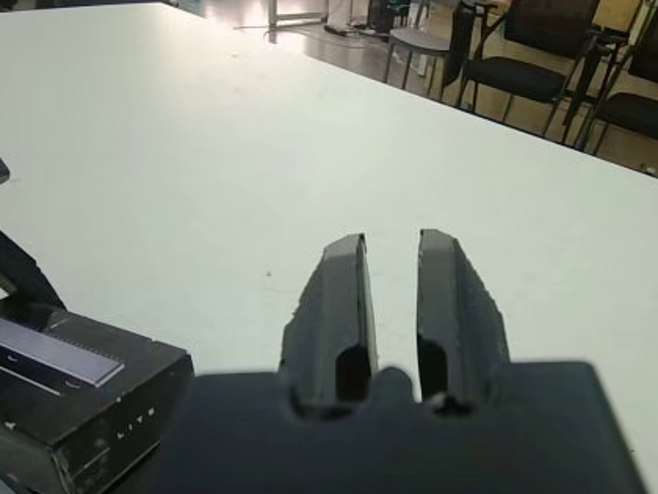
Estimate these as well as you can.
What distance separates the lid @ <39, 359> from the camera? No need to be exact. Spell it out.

eighteen centimetres

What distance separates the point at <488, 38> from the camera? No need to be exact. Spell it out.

two hundred fifty-five centimetres

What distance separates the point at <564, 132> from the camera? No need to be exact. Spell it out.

two hundred twenty-eight centimetres

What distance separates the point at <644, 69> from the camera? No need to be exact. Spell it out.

two hundred eight centimetres

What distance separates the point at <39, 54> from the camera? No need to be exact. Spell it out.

sixty-one centimetres

